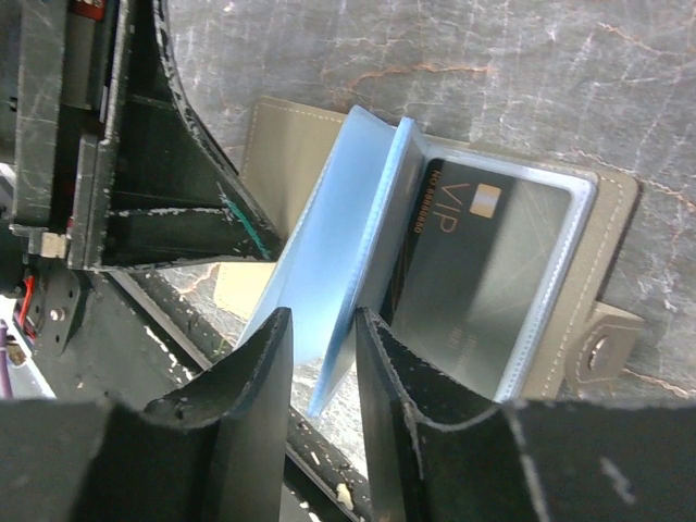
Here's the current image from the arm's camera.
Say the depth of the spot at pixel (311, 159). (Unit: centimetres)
I'd estimate 21.6 cm.

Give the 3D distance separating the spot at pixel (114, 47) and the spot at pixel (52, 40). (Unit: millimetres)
Roughly 16 mm.

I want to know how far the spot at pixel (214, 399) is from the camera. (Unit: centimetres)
Depth: 7.6 cm.

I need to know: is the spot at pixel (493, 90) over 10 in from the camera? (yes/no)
No

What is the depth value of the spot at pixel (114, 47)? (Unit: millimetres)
About 134 mm.

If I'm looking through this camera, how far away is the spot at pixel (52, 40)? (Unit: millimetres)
125 mm or so.

